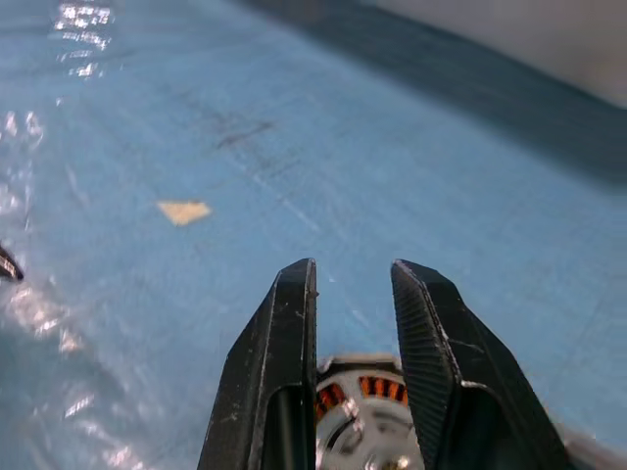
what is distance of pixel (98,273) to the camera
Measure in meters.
About 0.215 m from the camera.
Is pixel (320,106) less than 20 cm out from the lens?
no
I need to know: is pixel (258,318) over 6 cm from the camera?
yes
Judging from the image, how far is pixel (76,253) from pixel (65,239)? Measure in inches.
About 0.6 in.
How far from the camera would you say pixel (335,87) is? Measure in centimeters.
About 41.0 cm.
